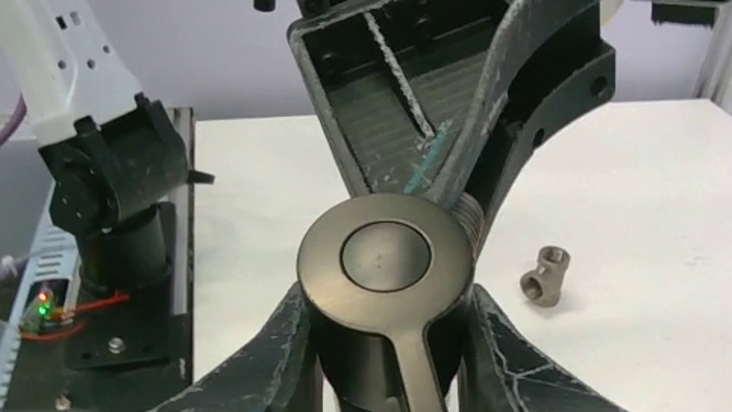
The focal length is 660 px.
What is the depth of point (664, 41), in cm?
87.7
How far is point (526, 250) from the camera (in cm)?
60.3
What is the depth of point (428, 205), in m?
0.118
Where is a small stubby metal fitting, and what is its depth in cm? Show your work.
Location: (541, 280)
Endpoints: (536, 303), (551, 246)
Apparent size = sqrt((551 - 536)**2 + (303 - 246)**2) = 59 px
Real size ~ 4.8 cm
Distance = focal length * real size / apparent size = 660 * 4.8 / 59 = 53.7 cm
